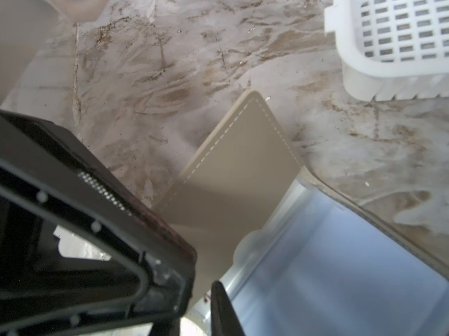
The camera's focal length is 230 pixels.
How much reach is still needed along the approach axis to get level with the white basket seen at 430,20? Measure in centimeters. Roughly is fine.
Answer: 10
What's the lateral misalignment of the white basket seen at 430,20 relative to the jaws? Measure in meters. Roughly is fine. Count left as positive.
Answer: -0.14
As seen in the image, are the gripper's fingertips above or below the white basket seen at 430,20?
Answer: below
